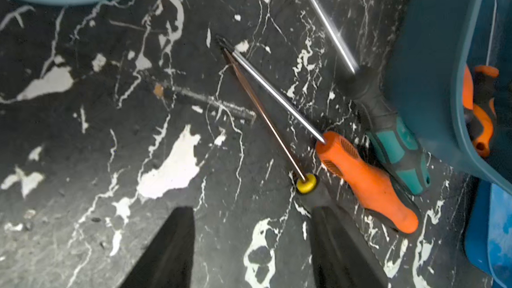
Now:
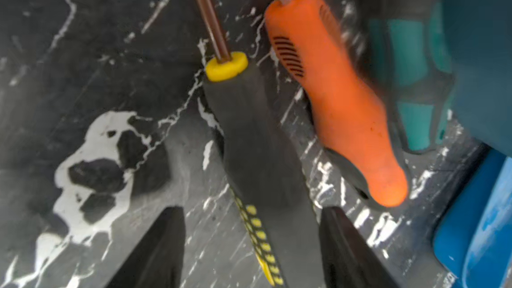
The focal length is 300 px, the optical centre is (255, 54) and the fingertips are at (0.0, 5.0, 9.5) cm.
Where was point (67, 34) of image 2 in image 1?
[239, 192]
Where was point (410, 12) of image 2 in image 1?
[385, 127]
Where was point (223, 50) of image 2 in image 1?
[300, 173]
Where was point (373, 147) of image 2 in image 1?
[389, 201]
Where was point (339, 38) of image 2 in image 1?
[354, 152]
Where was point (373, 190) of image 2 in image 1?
[398, 225]
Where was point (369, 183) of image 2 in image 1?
[394, 222]
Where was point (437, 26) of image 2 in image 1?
[401, 128]
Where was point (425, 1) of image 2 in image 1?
[390, 120]
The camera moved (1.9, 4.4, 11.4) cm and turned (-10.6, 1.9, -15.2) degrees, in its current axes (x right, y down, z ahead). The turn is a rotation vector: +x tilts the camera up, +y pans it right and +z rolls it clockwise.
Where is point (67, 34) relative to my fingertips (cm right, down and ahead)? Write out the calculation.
Match in image 1: (239, 192)
Lens distortion: small
Without the rotation = (239, 192) rotated by (10.6, -1.9, 15.2) degrees = (204, 121)
Parallax in x = 204 - 67 = 137 px
Pixels from centre = 204 - 255 = -51 px
Depth = (focal length * move right - pixels from centre * move ahead) / parallax = (300 * 1.9 - (-51) * 11.4) / 137 = (570 - (-581.4)) / 137 = 1151.4 / 137 = 8.4 cm
Right of the camera = (x - centre x) * depth / focal length = (67 - 255) * 8.4 / 300 = -5.3 cm
Down from the camera = (y - centre y) * depth / focal length = (34 - 54) * 8.4 / 300 = -0.6 cm
From the fingertips = (right, down, depth) - fingertips = (-5.3, -0.6, 8.4) - (0.0, 5.0, 9.5) = (-5.3, -5.6, -1.1) cm
Between the fingers? no
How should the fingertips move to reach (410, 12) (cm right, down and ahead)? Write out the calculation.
Match in image 1: (385, 127)
Lens distortion: small, but non-square pixels can throw off triangulation
Estimated depth: about 10.5 cm
Right of the camera = (x - centre x) * depth / focal length = (410 - 255) * 10.5 / 300 = 5.4 cm
Down from the camera = (y - centre y) * depth / focal length = (12 - 54) * 10.5 / 300 = -1.5 cm
From the fingertips = (right, down, depth) - fingertips = (5.4, -1.5, 10.5) - (0.0, 5.0, 9.5) = (5.4, -6.5, 1.0) cm
Between the fingers? no
